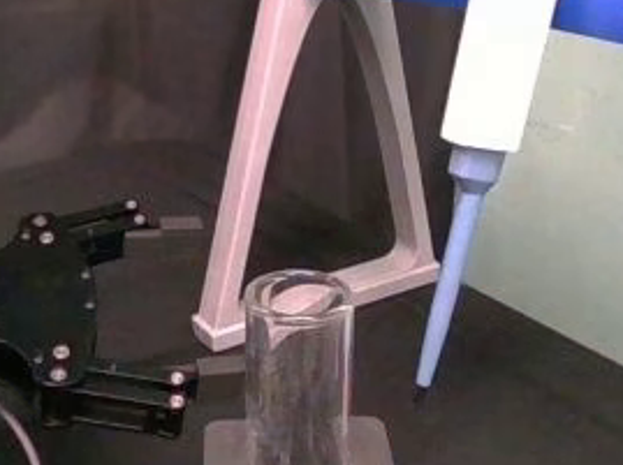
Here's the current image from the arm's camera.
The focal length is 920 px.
The real-world distance between the point at 207,315 and the point at 246,119 is approximately 0.113 m.
The distance from the camera to the point at 323,105 is 0.877 m.
Seen from the camera, the point at 438,419 lies at a depth of 0.471 m.
The camera sees the point at 144,227 at a depth of 0.386 m.
The distance from the camera to the point at 207,315 is 0.514 m.
The depth of the point at 418,345 is 0.532 m.
The distance from the point at 144,227 to the point at 418,345 is 0.206 m.
